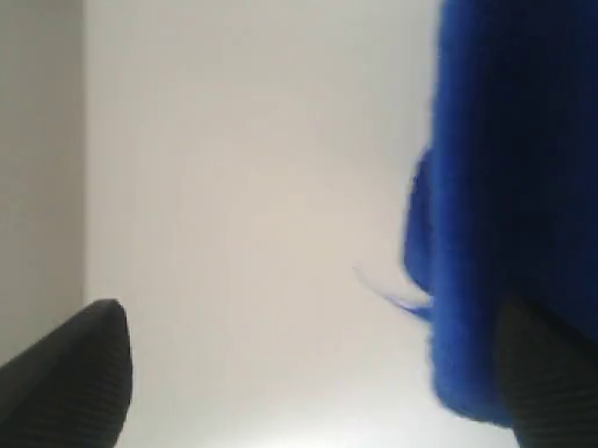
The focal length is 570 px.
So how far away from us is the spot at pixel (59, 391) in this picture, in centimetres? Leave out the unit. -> 9.2
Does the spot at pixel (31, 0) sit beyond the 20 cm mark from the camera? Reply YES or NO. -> YES
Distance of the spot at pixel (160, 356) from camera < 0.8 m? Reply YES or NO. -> YES
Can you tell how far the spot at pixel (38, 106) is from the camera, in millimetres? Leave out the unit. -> 523
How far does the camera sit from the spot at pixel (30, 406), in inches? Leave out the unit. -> 3.3
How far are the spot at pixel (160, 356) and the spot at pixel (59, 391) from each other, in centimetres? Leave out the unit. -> 29.6
